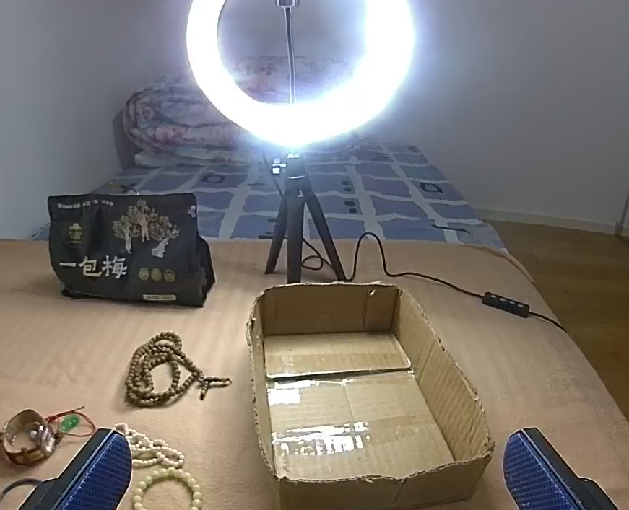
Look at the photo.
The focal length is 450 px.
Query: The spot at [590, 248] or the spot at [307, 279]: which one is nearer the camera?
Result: spot at [307, 279]
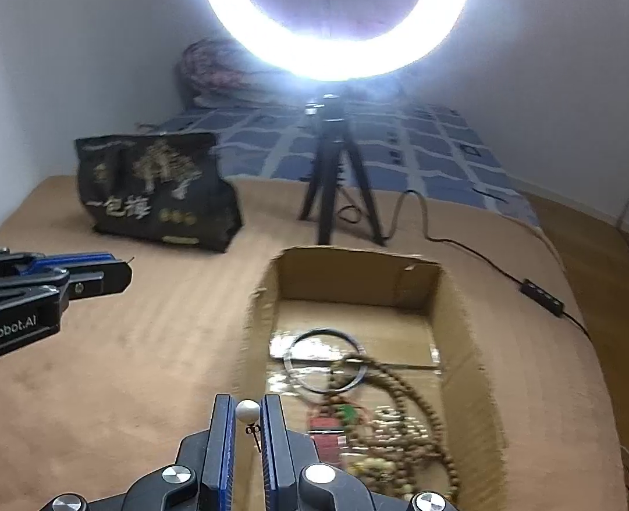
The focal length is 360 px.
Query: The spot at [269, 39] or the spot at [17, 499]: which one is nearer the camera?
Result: spot at [17, 499]
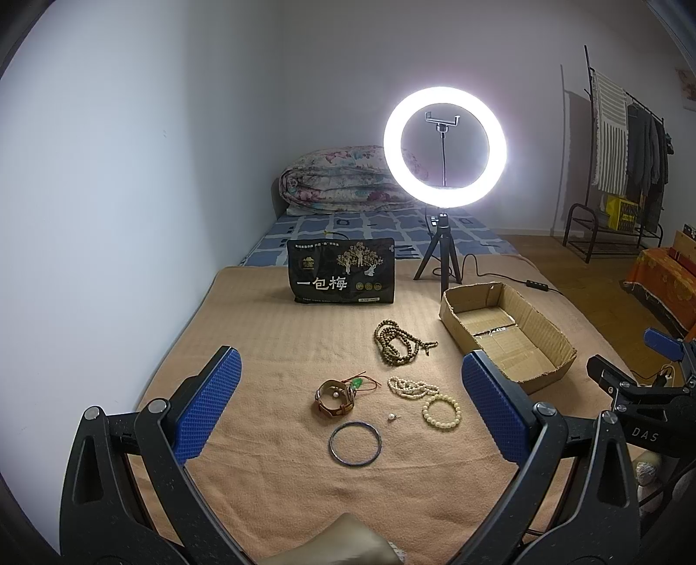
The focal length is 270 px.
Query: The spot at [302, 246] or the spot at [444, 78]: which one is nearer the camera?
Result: spot at [302, 246]
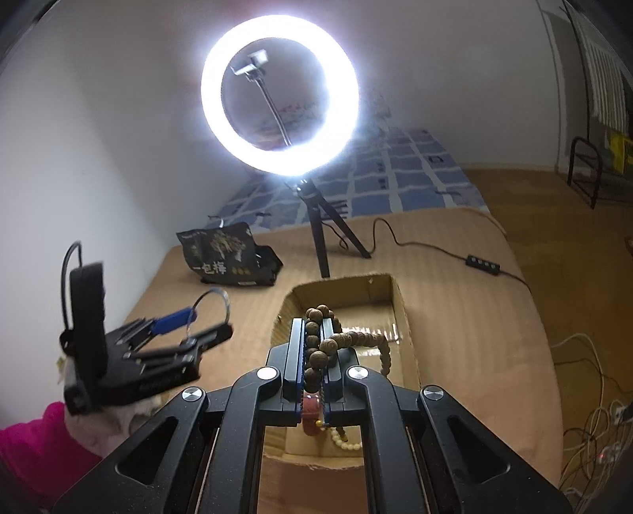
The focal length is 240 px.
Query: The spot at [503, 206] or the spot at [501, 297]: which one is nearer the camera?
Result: spot at [501, 297]
